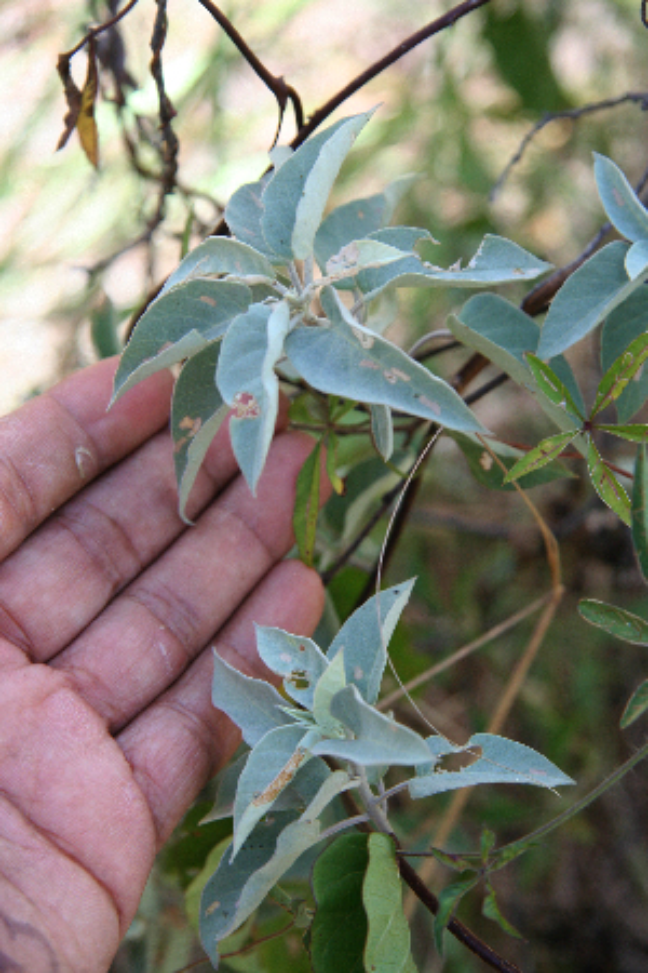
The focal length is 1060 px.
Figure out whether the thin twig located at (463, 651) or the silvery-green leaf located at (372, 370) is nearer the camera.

silvery-green leaf

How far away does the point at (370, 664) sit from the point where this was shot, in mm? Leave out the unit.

260

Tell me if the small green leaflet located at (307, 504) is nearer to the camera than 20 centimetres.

No

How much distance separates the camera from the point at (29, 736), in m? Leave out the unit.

0.301

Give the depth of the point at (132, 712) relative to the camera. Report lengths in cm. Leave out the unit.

32.2

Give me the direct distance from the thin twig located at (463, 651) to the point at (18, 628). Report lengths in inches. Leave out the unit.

5.4

